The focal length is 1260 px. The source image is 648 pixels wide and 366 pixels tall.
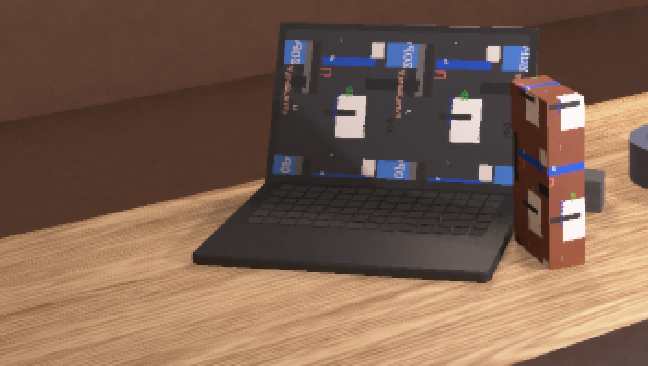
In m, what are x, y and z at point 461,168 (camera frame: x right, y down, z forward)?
(0.155, -0.016, 1.425)

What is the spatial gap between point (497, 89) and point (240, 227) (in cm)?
32.7

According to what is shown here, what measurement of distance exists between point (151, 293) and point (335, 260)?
0.593ft

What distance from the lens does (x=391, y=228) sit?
1.335 meters

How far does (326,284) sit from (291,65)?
0.350m

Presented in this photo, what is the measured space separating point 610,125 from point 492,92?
0.279 m

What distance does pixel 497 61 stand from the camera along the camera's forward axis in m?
1.424

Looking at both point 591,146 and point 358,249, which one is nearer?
point 358,249

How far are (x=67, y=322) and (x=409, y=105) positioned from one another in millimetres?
460

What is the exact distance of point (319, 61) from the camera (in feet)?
4.905

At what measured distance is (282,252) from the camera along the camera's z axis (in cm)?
130.3

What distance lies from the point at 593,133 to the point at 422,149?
0.289m

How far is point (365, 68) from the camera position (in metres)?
1.475

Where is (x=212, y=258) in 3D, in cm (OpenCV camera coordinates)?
(-11.2, 7.6, 131.2)

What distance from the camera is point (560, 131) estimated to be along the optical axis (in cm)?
118.8

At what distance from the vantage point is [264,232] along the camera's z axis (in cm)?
135.6

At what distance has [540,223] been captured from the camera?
1.238m

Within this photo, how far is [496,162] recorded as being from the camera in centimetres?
141.3

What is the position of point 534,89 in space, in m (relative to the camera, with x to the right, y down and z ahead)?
(0.205, -0.091, 1.216)
